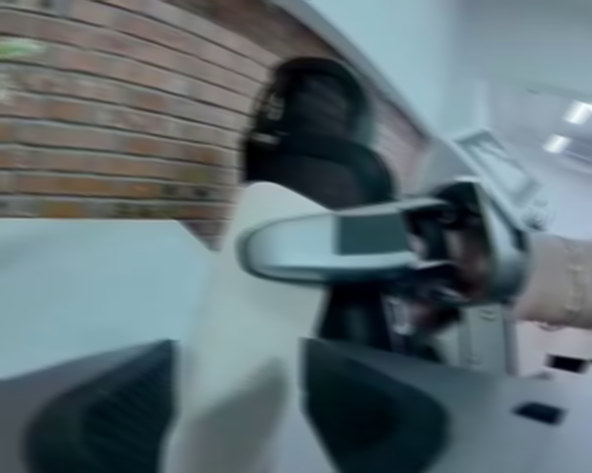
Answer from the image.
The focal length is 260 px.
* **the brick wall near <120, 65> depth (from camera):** 45 centimetres.
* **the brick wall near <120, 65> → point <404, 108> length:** 155 centimetres.
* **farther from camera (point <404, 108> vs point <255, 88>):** Point <404, 108>.
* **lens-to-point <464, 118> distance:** 205 centimetres.
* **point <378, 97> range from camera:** 135 centimetres.
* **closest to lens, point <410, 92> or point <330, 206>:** Point <330, 206>.
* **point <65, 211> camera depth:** 48 centimetres.
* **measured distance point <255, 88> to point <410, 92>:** 103 centimetres.
